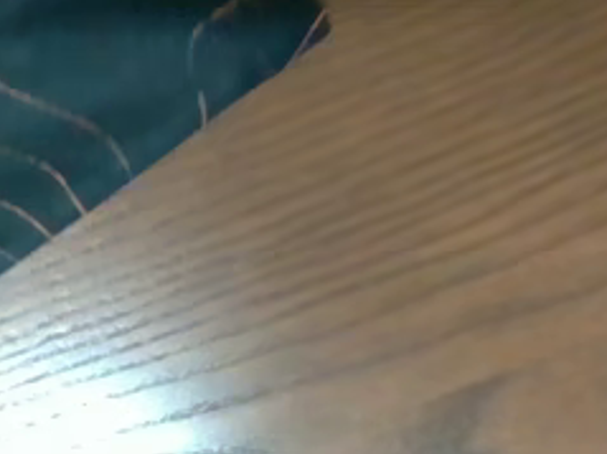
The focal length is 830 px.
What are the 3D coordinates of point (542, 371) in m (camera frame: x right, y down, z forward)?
(0.070, 0.043, 0.260)

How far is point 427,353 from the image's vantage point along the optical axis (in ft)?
0.827

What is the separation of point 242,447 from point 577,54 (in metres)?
0.149

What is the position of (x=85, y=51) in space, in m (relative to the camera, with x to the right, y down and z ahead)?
(-0.059, -0.047, 0.215)

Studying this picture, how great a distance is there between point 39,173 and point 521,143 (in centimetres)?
13.8

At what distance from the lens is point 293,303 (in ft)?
0.792

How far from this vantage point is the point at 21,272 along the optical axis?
0.736 ft

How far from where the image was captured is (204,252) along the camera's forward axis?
0.234 meters

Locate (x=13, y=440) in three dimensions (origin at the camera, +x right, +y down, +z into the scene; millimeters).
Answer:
(-84, 62, 231)

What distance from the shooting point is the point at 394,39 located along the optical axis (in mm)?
236

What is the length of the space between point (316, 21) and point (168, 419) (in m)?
0.121

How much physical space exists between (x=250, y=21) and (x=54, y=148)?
0.064 metres

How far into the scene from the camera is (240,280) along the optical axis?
0.778 ft

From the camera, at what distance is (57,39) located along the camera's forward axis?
0.213 m

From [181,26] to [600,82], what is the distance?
0.399 ft

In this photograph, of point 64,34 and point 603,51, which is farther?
point 603,51

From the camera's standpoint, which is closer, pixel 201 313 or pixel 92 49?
pixel 92 49

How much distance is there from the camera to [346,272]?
0.243 meters

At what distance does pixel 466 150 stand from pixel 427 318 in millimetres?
50

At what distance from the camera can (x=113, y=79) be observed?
8.58 inches
